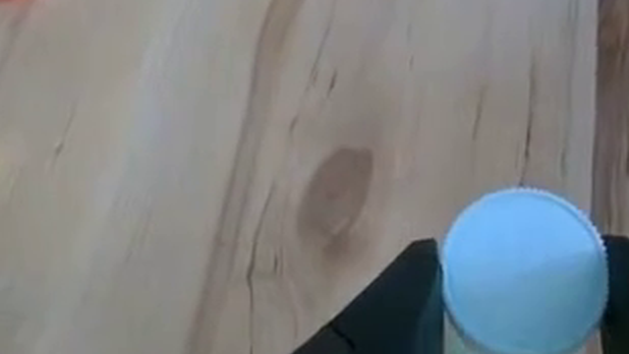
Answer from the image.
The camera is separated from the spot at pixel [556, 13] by 18.3 cm.
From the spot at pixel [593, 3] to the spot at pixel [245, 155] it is 11.0 cm.
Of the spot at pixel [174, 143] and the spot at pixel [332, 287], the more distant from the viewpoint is the spot at pixel [174, 143].
